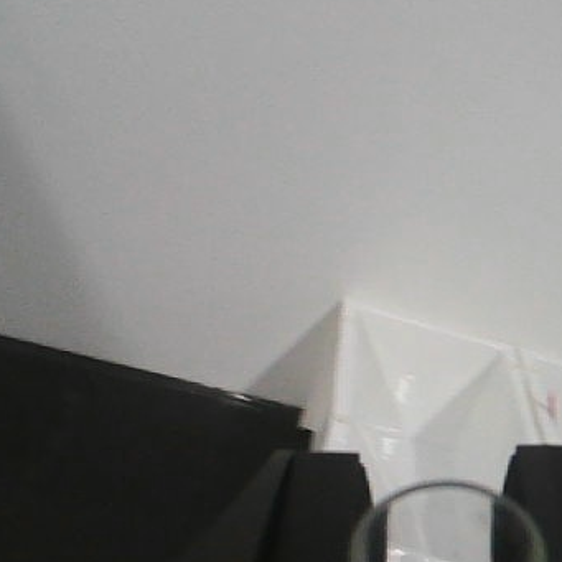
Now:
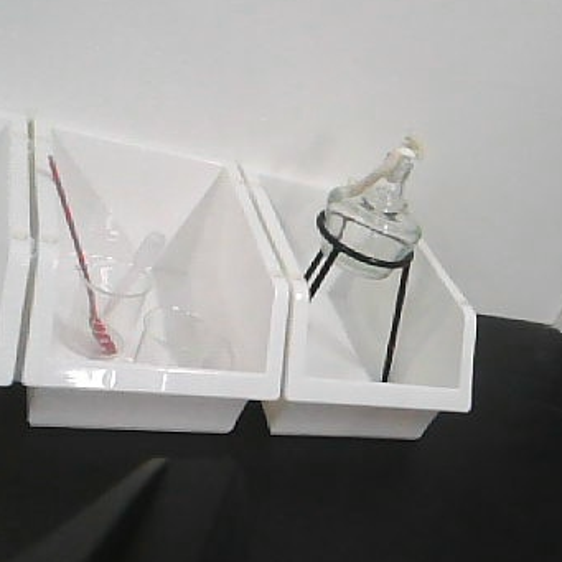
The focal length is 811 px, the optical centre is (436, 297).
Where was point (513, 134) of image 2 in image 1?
out of view
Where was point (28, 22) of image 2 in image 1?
[531, 269]
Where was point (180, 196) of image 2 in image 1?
out of view
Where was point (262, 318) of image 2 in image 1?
out of view
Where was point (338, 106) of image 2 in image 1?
out of view
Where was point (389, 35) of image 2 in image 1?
out of view
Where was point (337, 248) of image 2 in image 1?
out of view
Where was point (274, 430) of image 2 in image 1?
out of view
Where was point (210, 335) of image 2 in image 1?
out of view
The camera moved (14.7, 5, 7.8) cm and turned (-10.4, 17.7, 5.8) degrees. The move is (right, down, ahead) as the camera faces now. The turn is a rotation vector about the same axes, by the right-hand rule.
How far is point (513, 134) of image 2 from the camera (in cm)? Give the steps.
Match in image 1: out of view, so can't triangulate
Estimated depth ~ 78.2 cm
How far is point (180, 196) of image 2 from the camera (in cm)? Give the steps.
Match in image 1: out of view, so can't triangulate
Estimated depth ~ 67.0 cm
